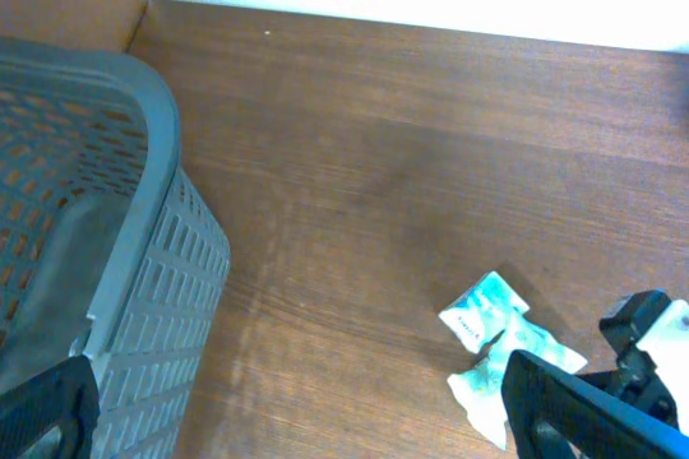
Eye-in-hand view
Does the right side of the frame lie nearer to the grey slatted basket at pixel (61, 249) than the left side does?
no
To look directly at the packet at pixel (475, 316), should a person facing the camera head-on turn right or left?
left
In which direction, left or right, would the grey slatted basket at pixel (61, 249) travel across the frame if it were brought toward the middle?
right
